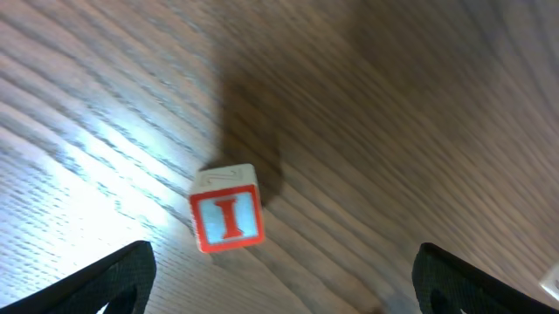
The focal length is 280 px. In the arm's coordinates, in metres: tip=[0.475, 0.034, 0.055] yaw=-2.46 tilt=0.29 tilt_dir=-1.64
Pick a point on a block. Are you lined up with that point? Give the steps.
Block: pixel (225, 206)
Where the gripper would land: (265, 214)
Gap right in the picture ≈ -0.018 m
Gap up in the picture ≈ 0.005 m
Picture right, in the arm's axes = (cos(yaw), sin(yaw)) = (cos(-2.46), sin(-2.46)) = (-0.777, -0.630)
Picture up, in the arm's axes = (-sin(yaw), cos(yaw)) = (0.630, -0.777)
Move = gap right · picture right + gap up · picture up = -0.018 · (-0.777, -0.630) + 0.005 · (0.630, -0.777) = (0.017, 0.007) m
New position = tip + move = (0.475, 0.034) + (0.017, 0.007) = (0.492, 0.041) m
Length of the move = √(0.017² + 0.007²) = 0.018 m
Lined up (within 0.02 m)? 0.018 < 0.02, so yes
